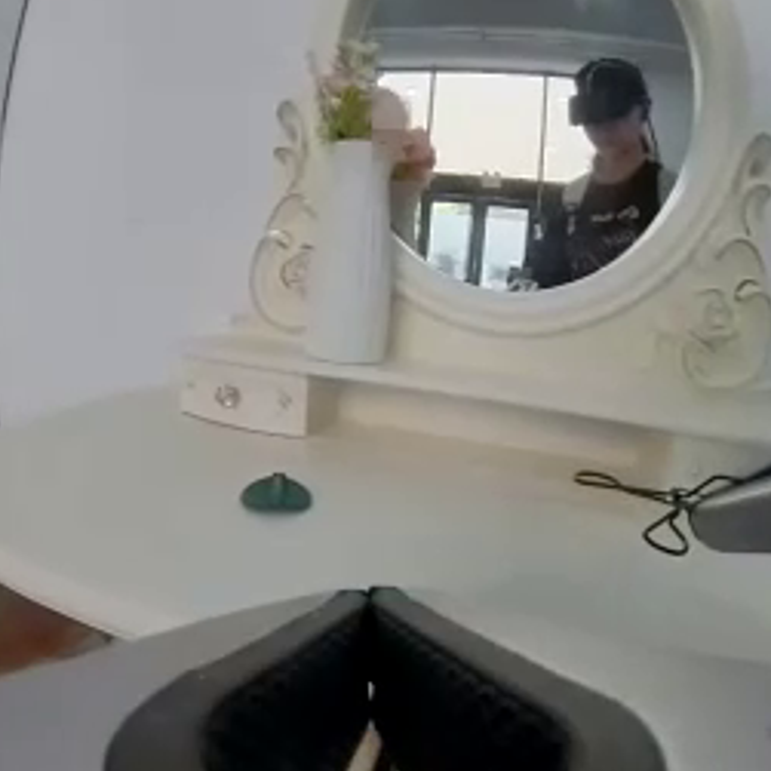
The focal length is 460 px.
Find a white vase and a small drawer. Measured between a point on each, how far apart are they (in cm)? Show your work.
White vase: at (348, 324), depth ≈ 49.1 cm
Small drawer: at (231, 394), depth ≈ 51.8 cm
Offset in the image plane ≈ 15.5 cm
Depth offset = 51.8 − 49.1 = 2.7 cm
Distance = √(offset in the image plane² + depth offset²) = √(15.5² + 2.7²) = 15.7 cm
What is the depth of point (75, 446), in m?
0.417
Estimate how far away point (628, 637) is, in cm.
22.9
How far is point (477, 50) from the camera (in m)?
0.522
